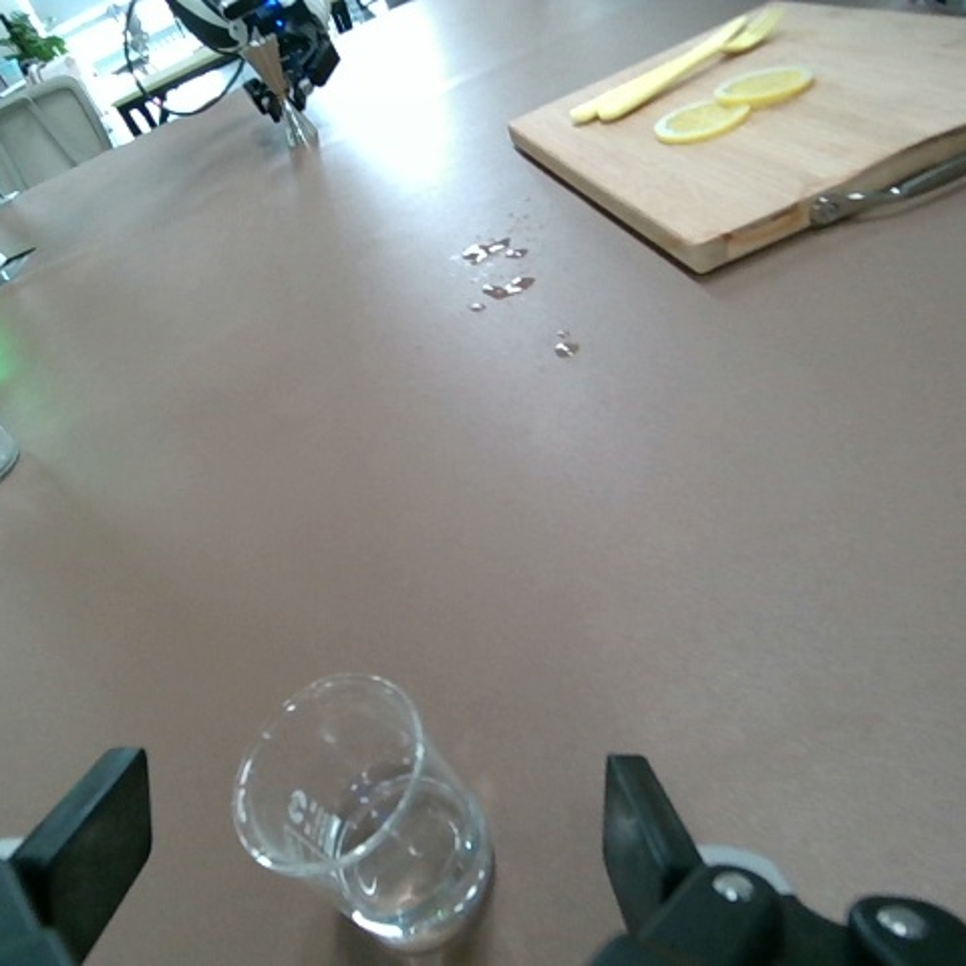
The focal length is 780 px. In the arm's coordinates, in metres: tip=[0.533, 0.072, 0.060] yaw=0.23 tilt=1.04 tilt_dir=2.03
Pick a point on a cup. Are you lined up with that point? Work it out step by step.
Cup: at (353, 806)
Spot straight below the gripper: (481, 886)
Error right in the picture ≈ -0.037 m
Error up in the picture ≈ 0.029 m
Picture right, in the arm's axes = (cos(yaw), sin(yaw)) = (cos(0.23), sin(0.23)) = (0.974, 0.228)
Picture up, in the arm's axes = (-sin(yaw), cos(yaw)) = (-0.228, 0.974)
Move = error right × picture right + error up × picture up = -0.037 × (0.974, 0.228) + 0.029 × (-0.228, 0.974) = (-0.043, 0.020) m
New position = tip + move = (0.533, 0.072) + (-0.043, 0.020) = (0.490, 0.092) m
Distance to move = √((-0.043)² + 0.020²) = 0.047 m
Lined up (within 0.02 m)? 0.047 ≥ 0.02, so no
